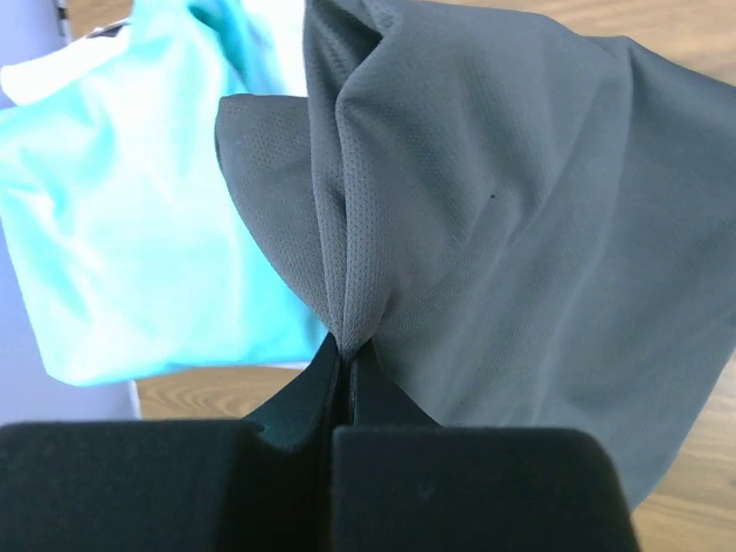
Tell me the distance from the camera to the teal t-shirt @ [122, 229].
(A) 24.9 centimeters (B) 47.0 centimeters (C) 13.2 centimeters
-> (A) 24.9 centimeters
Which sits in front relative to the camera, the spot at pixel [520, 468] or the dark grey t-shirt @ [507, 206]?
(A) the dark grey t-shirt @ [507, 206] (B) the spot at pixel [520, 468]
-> (B) the spot at pixel [520, 468]
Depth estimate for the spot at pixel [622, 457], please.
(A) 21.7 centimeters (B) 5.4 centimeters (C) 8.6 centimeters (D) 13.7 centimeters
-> (A) 21.7 centimeters
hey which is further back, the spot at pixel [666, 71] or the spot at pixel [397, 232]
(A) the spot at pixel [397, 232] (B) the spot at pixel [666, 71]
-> (B) the spot at pixel [666, 71]
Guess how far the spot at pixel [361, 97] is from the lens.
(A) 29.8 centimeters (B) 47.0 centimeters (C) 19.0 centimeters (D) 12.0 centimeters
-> (D) 12.0 centimeters
